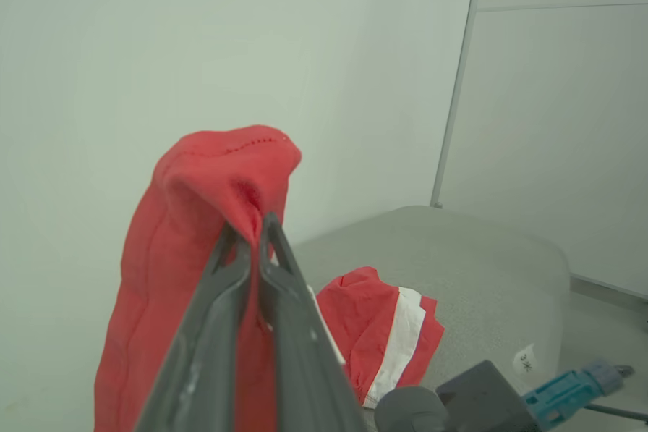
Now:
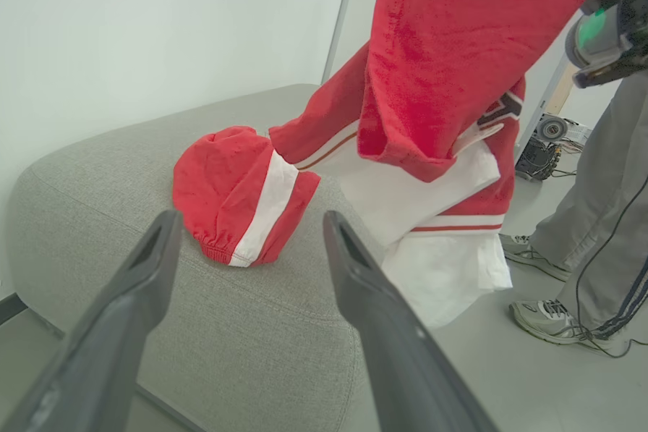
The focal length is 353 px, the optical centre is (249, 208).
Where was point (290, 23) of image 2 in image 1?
[398, 155]
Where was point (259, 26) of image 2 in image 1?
[371, 162]
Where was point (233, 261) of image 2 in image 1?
[367, 403]
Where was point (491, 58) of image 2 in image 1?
moved
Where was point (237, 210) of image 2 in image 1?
[368, 352]
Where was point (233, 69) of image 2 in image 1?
[347, 200]
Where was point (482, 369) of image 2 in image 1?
out of view
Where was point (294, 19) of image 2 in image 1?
[402, 151]
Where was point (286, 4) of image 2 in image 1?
[394, 141]
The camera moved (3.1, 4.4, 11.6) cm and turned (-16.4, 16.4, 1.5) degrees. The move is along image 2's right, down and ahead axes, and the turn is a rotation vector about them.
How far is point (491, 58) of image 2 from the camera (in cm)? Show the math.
In image 1: it moved, so can't triangulate
Depth by eye ≈ 19.5 cm
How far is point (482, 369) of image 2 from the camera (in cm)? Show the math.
In image 1: out of view, so can't triangulate
Depth by eye ≈ 73.1 cm
